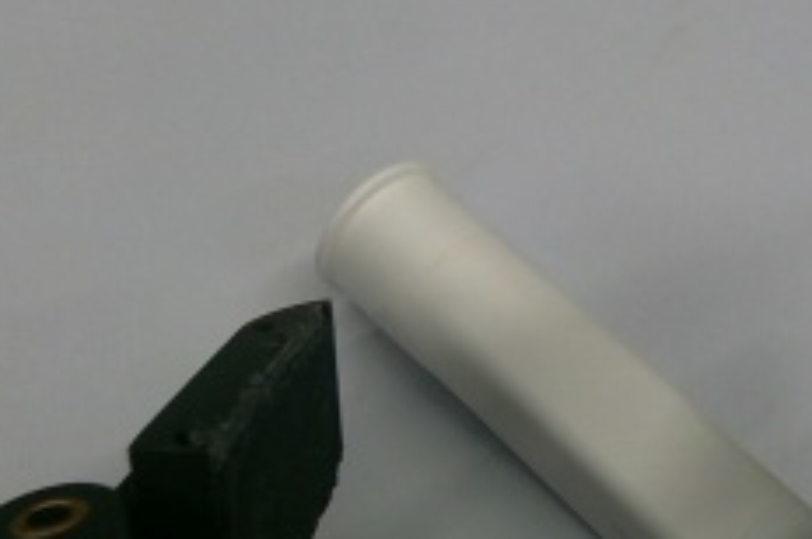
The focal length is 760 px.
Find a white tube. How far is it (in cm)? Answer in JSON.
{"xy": [684, 502], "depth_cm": 10.8}
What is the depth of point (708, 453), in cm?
11.2
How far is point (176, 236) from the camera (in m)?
0.153
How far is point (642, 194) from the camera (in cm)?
16.3
